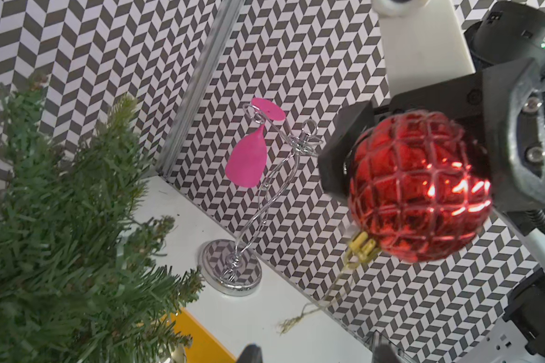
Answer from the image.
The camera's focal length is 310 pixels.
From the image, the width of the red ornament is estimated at 46 mm.
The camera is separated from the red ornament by 109 mm.
